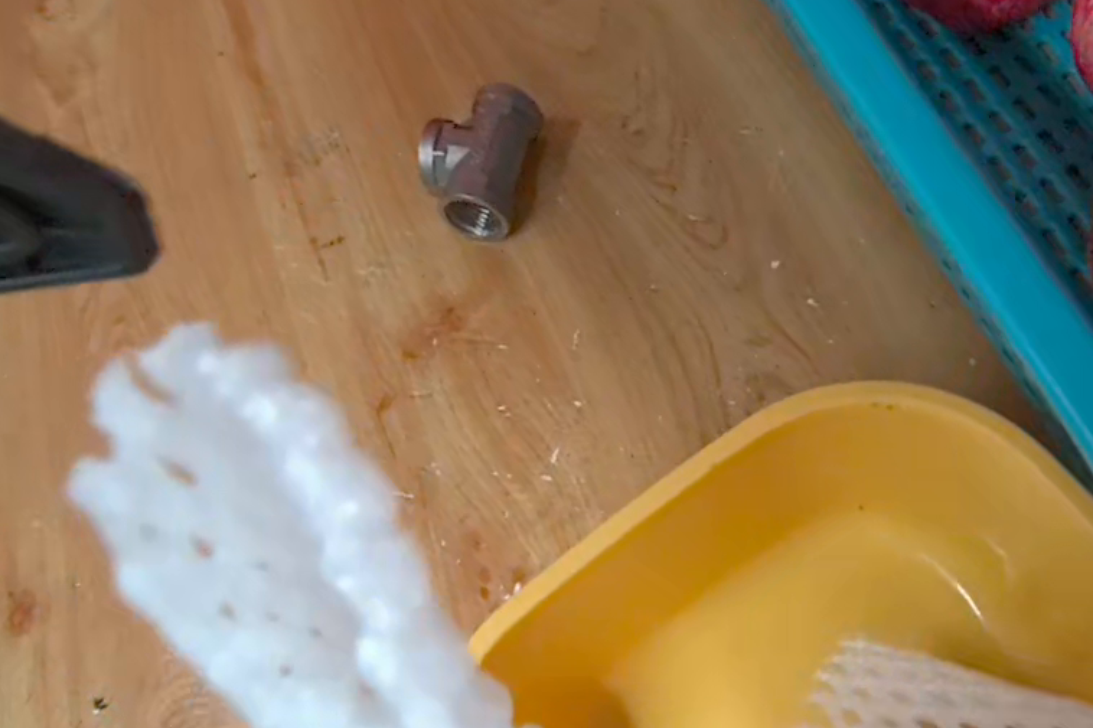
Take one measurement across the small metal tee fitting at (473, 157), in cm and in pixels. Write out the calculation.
Physical span ~ 3.9 cm
Edge pixels: (419, 142), (523, 171)
Apparent span = sqrt((523 - 419)**2 + (171 - 142)**2) = 108 px
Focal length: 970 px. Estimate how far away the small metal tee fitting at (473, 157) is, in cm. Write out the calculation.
Distance from the camera = focal length * physical span / apparent span = 970 * 3.9 / 108 = 35.0 cm
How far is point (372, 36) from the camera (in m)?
0.409
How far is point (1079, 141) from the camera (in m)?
0.318
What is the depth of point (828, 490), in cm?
26.5
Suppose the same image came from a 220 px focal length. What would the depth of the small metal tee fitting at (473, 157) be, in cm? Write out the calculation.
Distance from the camera = focal length * physical span / apparent span = 220 * 3.9 / 108 = 7.9 cm
